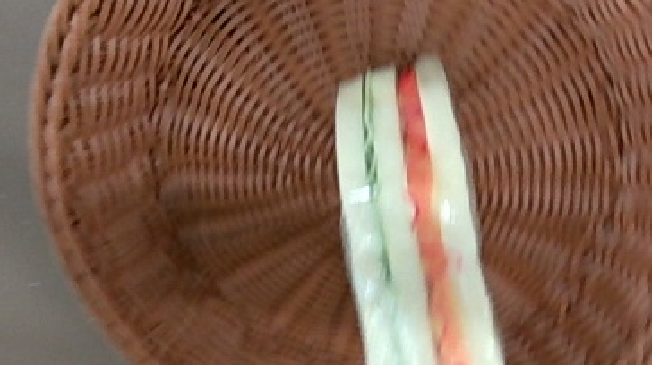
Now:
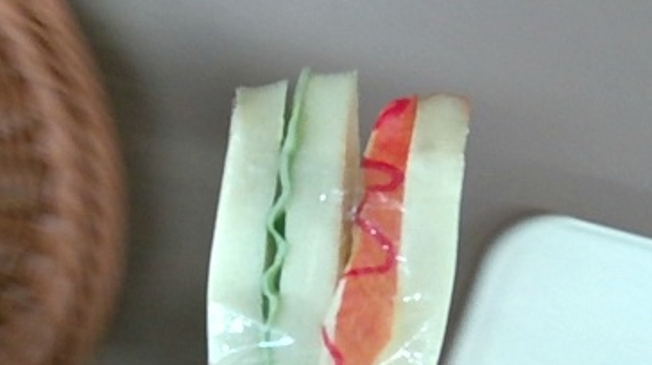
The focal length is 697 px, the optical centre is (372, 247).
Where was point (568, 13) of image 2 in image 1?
out of view
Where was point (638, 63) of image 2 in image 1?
out of view
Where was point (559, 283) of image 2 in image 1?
out of view
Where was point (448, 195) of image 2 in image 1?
moved
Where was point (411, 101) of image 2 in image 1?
moved
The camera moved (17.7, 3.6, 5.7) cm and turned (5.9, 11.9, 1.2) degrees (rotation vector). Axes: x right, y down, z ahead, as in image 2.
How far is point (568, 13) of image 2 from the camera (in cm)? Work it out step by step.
In image 1: out of view, so can't triangulate
Depth ≈ 29.8 cm
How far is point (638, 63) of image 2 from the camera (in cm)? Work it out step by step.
In image 1: out of view, so can't triangulate
Depth ≈ 30.9 cm
